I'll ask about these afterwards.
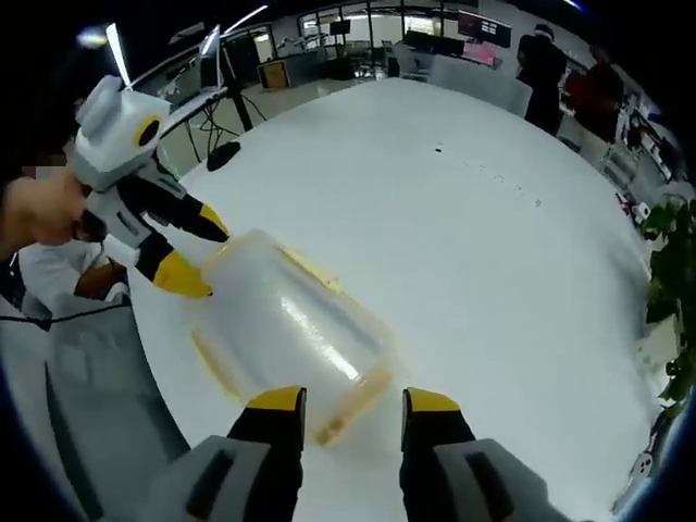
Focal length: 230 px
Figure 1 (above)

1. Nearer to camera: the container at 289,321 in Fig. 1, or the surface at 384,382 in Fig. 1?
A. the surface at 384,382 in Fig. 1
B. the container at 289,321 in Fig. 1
A
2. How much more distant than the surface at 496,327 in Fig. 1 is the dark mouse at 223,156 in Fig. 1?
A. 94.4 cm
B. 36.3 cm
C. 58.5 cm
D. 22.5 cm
D
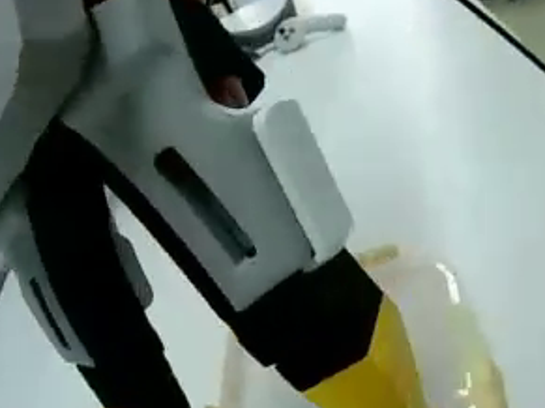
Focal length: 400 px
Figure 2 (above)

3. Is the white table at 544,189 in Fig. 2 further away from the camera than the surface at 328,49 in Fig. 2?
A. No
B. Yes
A
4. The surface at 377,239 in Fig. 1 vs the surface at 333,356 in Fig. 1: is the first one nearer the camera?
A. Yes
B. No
B
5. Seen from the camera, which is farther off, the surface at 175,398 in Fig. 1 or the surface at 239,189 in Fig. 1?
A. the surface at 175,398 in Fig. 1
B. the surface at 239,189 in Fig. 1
B
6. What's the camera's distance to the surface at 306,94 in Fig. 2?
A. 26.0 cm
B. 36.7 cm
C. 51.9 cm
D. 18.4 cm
C
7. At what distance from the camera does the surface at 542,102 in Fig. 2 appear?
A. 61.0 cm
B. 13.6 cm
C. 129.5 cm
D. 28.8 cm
D
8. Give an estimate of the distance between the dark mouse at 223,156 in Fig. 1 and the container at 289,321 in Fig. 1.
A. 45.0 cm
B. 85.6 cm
A
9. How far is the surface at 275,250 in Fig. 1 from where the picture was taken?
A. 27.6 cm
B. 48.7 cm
A
